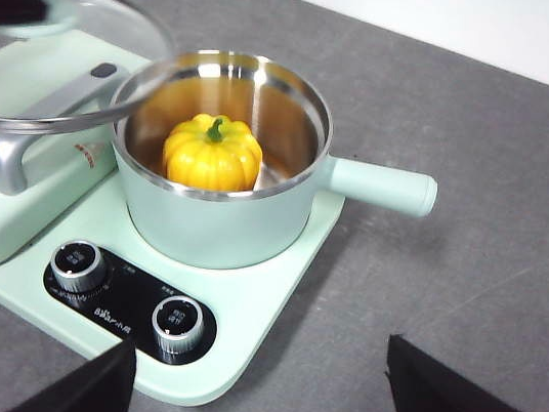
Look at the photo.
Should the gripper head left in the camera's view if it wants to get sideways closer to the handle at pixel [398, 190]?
no
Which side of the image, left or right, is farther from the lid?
right
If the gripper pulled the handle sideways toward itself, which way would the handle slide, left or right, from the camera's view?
left
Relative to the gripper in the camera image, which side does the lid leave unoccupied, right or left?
right
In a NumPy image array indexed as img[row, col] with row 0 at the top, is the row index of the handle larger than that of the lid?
yes
